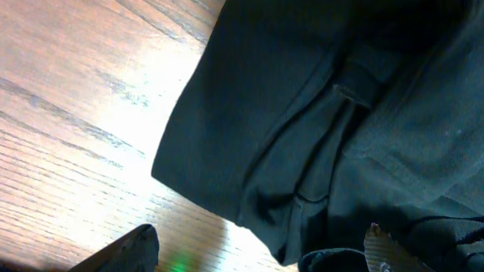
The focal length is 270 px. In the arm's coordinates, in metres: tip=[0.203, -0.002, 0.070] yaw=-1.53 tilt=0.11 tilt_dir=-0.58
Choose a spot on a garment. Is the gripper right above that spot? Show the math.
Garment: pixel (346, 127)
Going straight down, the gripper lands at: (252, 155)
Gap right in the picture ≈ 0.052 m
Gap up in the picture ≈ 0.021 m
Picture right, in the arm's axes = (cos(yaw), sin(yaw)) = (cos(-1.53), sin(-1.53)) = (0.041, -0.999)
Picture up, in the arm's axes = (-sin(yaw), cos(yaw)) = (0.999, 0.041)
Move = gap right × picture right + gap up × picture up = 0.052 × (0.041, -0.999) + 0.021 × (0.999, 0.041) = (0.023, -0.051) m
Goal = tip + move = (0.203, -0.002) + (0.023, -0.051) = (0.226, -0.053) m
Length of the move = √(0.023² + (-0.051)²) = 0.056 m
Lined up (within 0.02 m)? 0.056 ≥ 0.02, so no
